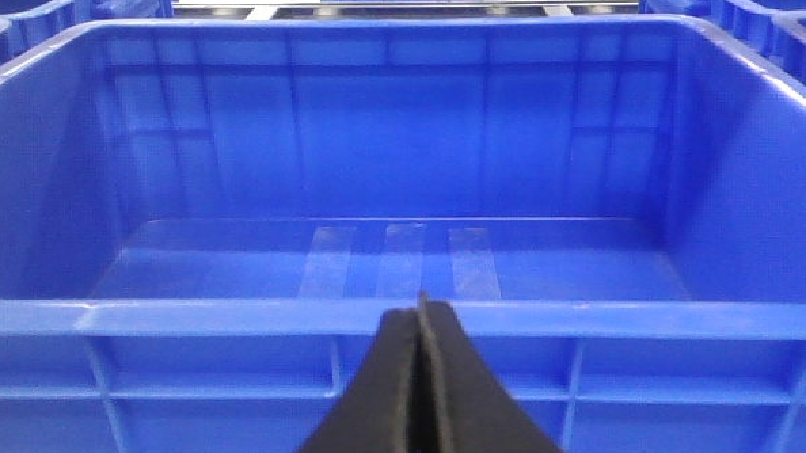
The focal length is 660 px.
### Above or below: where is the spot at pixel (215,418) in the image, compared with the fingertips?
below

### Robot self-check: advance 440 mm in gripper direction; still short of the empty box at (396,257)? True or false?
false

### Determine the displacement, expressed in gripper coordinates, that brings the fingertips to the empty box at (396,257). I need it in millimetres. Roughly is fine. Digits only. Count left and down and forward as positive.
(9, 146, 316)

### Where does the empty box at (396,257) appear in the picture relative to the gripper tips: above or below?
above

